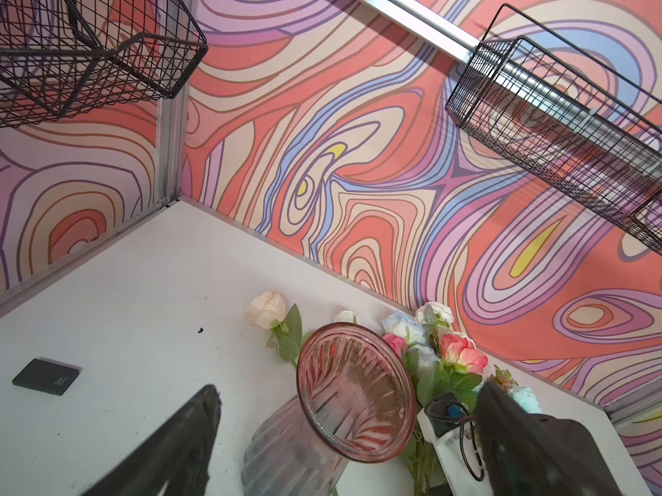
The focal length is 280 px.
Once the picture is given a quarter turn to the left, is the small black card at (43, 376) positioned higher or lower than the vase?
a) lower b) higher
a
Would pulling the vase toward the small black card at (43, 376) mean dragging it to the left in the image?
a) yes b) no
a
